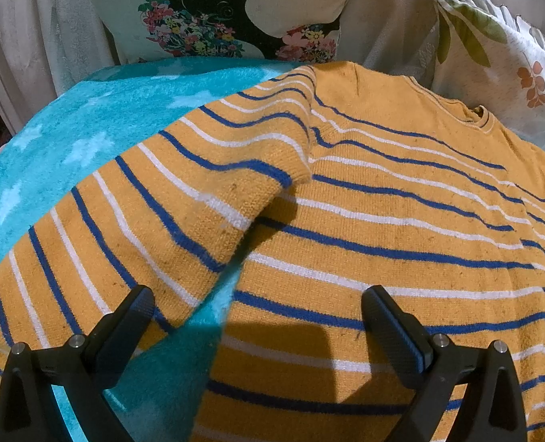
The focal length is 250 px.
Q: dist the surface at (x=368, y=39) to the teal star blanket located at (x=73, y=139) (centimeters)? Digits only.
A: 39.0
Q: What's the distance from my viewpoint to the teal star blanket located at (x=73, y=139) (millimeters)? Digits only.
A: 171
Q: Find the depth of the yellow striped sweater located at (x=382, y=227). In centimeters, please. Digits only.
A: 12.8
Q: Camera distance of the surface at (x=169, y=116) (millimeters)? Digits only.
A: 188
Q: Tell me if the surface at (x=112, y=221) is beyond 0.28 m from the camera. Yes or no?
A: No
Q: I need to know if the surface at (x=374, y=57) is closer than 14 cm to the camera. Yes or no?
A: No
